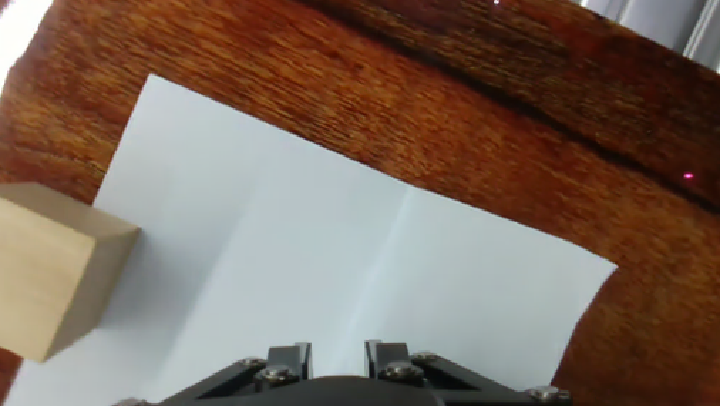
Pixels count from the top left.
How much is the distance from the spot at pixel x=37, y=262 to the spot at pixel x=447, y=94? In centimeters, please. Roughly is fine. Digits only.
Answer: 21
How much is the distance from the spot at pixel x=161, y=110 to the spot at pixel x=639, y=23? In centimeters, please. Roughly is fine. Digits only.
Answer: 25
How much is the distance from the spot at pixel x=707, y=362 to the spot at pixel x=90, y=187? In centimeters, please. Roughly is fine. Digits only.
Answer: 33
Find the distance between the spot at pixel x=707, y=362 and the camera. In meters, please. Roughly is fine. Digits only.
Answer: 0.34
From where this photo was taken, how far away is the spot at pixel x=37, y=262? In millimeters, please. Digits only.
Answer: 275
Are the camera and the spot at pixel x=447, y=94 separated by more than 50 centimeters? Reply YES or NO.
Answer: NO.
